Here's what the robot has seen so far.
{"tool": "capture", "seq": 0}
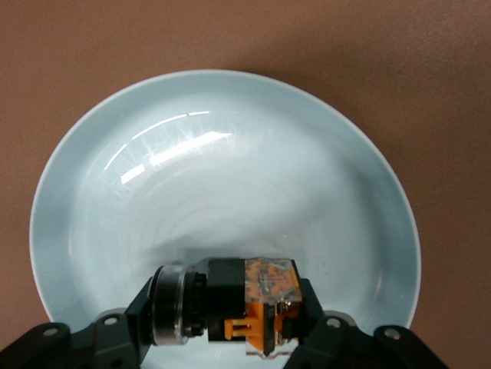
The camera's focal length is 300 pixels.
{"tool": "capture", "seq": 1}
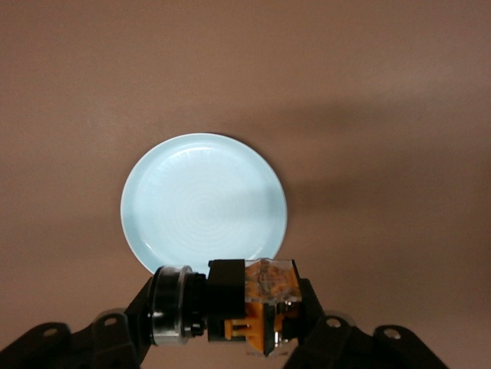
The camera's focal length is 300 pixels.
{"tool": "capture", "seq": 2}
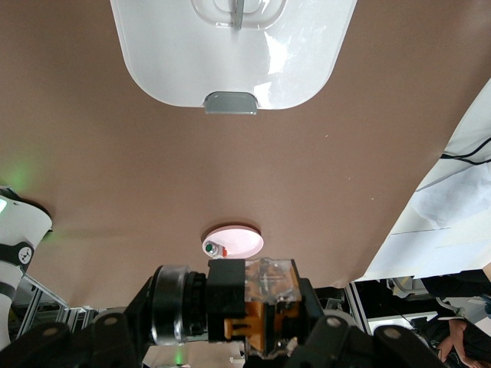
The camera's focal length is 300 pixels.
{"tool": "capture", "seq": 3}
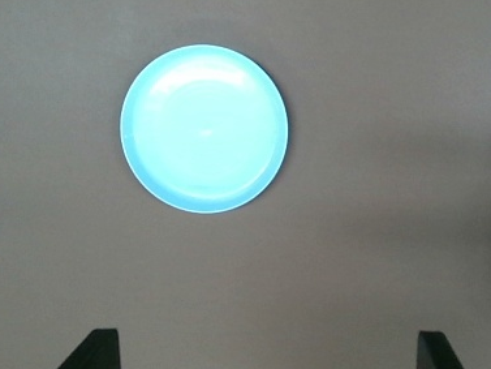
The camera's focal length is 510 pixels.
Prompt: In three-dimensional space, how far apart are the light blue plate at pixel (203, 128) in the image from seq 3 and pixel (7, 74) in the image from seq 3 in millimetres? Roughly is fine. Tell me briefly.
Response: Straight line: 231 mm.

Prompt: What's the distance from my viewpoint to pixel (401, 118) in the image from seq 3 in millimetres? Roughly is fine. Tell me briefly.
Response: 554 mm or so.

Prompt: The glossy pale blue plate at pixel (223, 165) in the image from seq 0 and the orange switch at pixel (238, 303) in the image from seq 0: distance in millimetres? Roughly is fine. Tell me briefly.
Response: Somewhere around 61 mm.

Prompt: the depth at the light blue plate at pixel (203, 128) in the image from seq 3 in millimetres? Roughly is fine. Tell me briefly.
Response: Depth: 574 mm.

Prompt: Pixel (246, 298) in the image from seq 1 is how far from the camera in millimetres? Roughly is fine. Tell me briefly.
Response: 119 mm, roughly.

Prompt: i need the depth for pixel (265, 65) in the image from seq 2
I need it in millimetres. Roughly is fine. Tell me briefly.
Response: 332 mm from the camera.

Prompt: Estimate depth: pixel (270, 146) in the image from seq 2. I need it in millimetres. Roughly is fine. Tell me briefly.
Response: Depth: 633 mm.

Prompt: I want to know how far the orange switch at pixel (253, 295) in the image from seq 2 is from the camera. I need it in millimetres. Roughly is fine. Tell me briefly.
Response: It's about 120 mm away.

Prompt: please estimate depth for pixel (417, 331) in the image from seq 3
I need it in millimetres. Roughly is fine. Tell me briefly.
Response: 594 mm, roughly.

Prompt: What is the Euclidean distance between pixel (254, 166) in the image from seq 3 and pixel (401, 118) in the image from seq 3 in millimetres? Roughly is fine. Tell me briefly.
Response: Somewhere around 175 mm.

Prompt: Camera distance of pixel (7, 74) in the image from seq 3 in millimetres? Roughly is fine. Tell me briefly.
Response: Estimated at 596 mm.

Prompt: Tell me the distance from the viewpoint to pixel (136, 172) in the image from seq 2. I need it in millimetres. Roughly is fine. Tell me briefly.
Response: Maybe 652 mm.

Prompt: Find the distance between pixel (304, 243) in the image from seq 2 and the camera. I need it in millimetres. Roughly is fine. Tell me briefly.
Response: Maybe 968 mm.

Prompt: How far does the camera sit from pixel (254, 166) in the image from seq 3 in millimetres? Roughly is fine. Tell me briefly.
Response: 574 mm.

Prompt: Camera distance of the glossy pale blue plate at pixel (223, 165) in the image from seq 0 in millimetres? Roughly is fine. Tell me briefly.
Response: Looks like 140 mm.

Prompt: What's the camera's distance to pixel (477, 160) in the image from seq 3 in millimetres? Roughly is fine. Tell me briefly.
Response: The camera is 552 mm from pixel (477, 160) in the image from seq 3.

